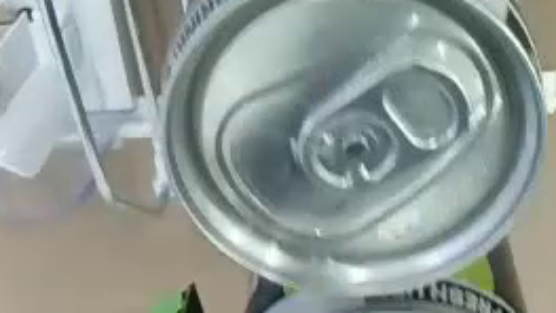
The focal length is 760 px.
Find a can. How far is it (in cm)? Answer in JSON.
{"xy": [351, 130], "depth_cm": 10.3}
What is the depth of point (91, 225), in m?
0.292
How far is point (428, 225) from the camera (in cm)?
11.2
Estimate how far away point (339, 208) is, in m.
0.110
